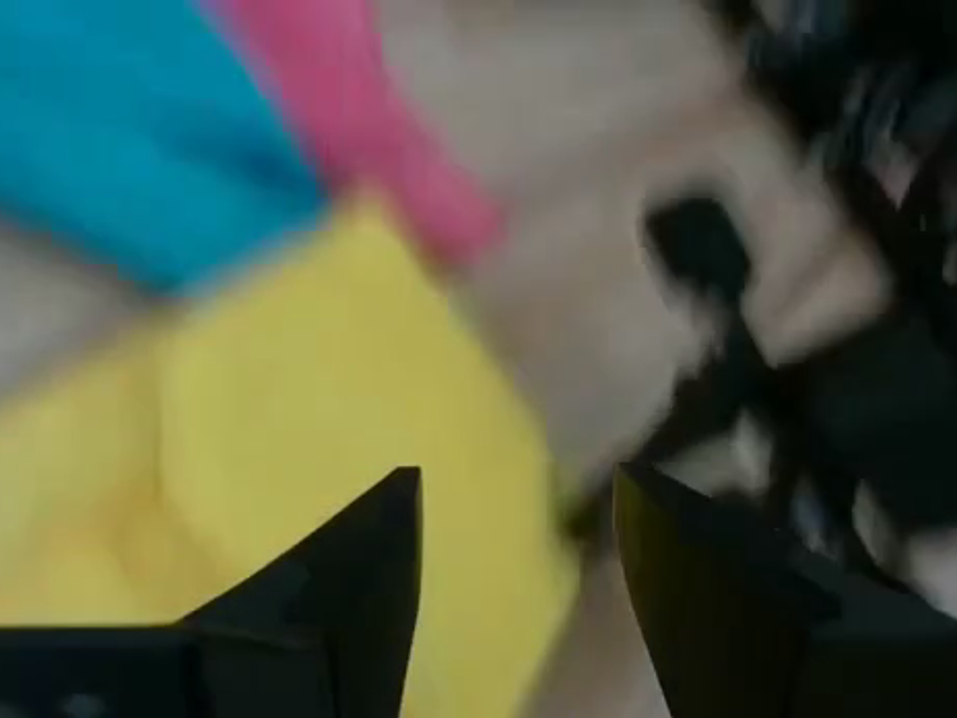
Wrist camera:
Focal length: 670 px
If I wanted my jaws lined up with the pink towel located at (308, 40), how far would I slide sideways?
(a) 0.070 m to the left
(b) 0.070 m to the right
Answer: (a)
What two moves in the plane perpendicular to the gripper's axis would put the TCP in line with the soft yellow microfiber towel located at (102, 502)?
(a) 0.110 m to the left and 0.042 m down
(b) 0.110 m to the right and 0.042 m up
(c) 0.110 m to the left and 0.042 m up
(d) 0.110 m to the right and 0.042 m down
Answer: (a)
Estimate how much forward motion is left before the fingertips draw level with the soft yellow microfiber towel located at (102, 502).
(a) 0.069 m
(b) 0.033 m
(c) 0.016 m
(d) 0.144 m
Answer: (a)
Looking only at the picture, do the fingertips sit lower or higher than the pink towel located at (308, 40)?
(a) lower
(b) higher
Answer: (a)
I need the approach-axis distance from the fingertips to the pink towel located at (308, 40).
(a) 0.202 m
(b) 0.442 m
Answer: (a)
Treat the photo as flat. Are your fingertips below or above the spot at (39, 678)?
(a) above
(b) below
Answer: (a)
